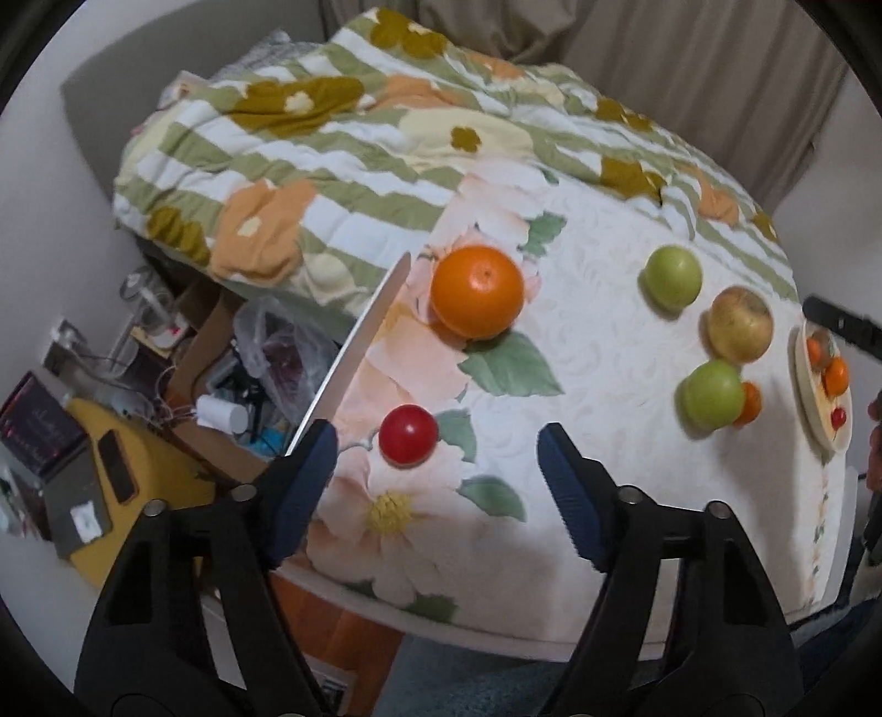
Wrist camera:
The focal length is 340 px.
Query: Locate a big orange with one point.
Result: (477,290)
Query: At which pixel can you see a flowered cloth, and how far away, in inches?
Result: (496,530), 6.7 in
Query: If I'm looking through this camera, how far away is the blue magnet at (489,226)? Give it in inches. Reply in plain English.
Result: This photo doesn't show any blue magnet.
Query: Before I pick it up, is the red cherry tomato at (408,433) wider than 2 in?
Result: No
